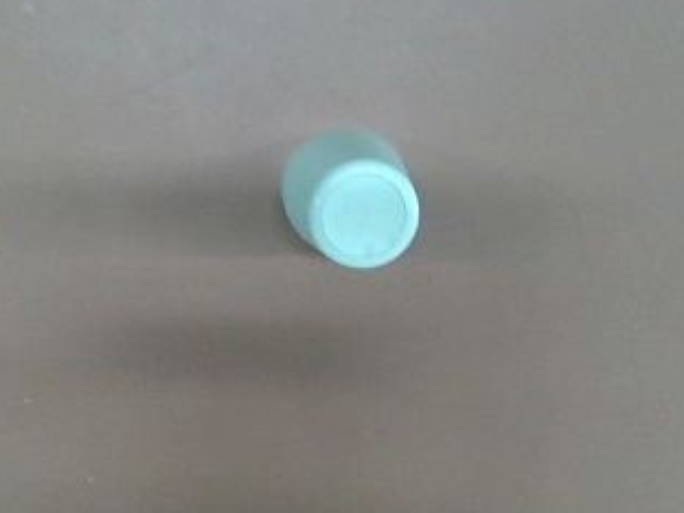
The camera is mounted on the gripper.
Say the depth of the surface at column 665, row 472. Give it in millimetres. approx. 587 mm
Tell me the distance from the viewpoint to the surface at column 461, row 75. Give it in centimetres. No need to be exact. approx. 51 cm
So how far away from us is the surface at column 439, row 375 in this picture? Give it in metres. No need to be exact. approx. 0.55 m
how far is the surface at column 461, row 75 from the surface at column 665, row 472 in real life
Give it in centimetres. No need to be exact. approx. 30 cm
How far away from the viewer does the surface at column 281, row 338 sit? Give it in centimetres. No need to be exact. approx. 53 cm
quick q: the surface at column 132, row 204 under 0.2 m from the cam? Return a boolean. false
